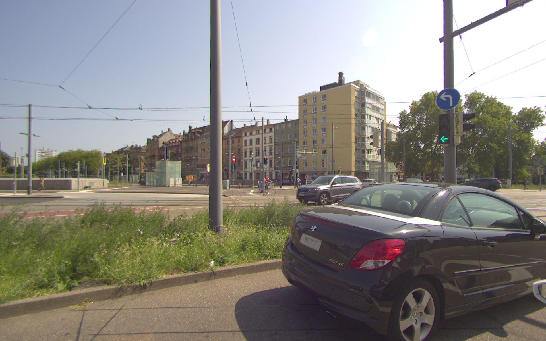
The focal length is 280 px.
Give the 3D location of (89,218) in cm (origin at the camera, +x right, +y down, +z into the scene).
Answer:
(-394, 92, 593)

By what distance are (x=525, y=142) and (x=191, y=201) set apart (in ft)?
233

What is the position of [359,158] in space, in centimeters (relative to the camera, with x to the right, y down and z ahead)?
(2063, -338, 6815)

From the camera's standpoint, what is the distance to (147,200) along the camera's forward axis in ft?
56.2

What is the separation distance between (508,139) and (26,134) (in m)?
75.2

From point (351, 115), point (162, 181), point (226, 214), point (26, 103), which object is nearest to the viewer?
point (226, 214)

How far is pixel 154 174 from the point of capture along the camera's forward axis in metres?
48.1

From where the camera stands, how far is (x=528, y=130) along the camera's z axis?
206 feet

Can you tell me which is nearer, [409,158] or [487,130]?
[409,158]

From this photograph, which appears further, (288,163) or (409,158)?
(288,163)

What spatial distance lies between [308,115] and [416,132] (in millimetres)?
25781

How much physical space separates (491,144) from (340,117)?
98.4 ft

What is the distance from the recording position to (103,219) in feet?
20.0

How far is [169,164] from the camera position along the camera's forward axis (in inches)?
1837

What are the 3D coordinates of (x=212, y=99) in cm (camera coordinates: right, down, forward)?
(-134, -151, 602)

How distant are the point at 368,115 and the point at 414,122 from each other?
1062 cm

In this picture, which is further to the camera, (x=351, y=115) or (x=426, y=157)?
(x=351, y=115)

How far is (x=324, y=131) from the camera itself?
70075 mm

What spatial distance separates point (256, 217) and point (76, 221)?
3.98 metres

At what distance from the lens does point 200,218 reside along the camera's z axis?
24.5 ft

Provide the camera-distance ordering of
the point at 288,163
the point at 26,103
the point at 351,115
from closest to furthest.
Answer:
the point at 26,103
the point at 351,115
the point at 288,163

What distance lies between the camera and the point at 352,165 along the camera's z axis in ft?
215

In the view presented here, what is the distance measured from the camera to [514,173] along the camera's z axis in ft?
213
